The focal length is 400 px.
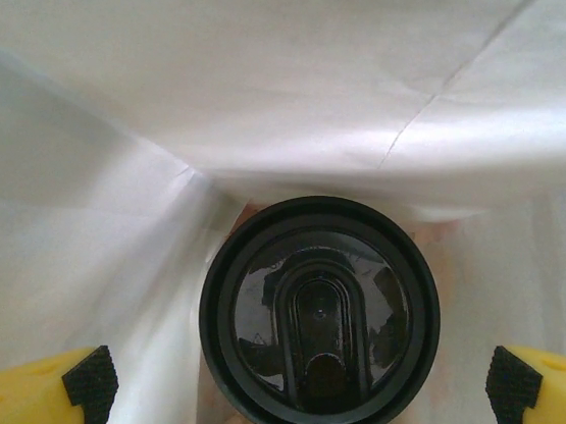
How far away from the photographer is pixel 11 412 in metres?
0.065

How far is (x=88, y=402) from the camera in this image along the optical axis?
85mm

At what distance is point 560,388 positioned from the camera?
0.068 m

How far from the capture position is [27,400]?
0.068 m

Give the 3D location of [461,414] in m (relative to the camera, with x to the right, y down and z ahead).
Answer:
(0.111, 0.126, 0.243)

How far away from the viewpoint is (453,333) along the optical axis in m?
0.250

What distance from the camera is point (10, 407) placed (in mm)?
66

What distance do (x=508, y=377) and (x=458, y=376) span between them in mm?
186

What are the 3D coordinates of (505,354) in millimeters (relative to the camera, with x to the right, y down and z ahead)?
(49, 31, 85)

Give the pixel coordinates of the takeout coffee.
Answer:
(319, 318)

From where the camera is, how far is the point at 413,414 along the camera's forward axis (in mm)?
247

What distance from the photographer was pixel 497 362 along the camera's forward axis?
0.089 metres
